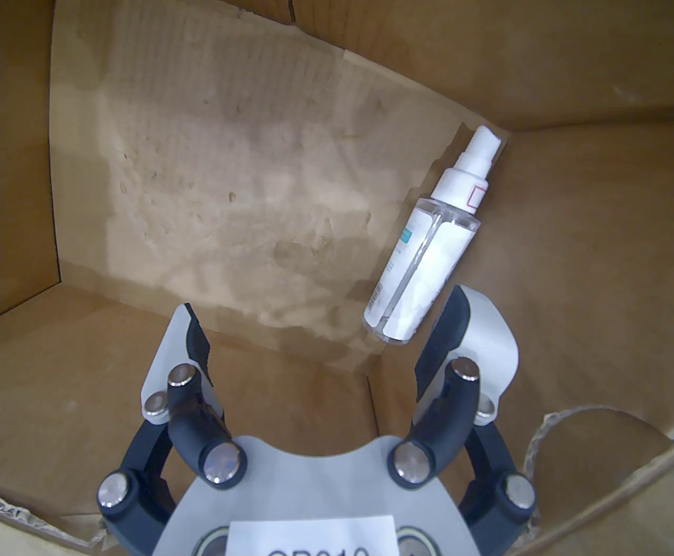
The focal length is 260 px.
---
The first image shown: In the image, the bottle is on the right.
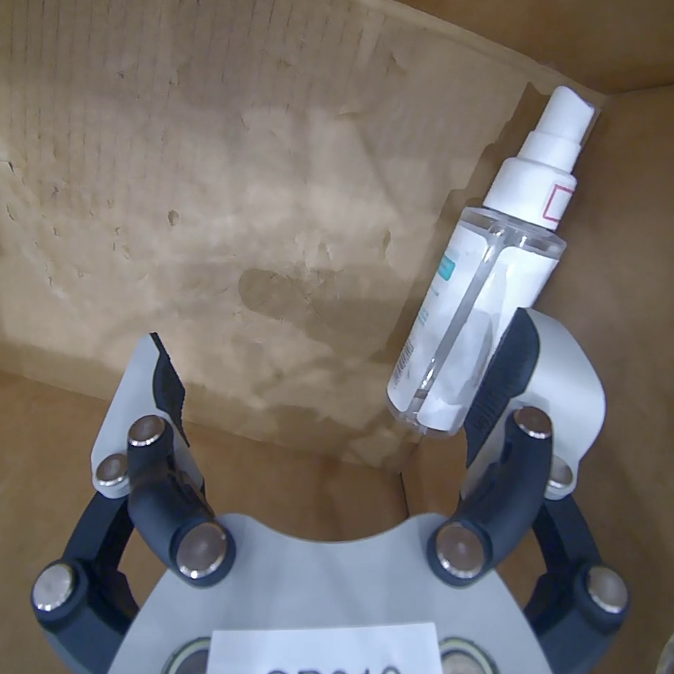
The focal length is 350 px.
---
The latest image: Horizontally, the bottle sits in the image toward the right.
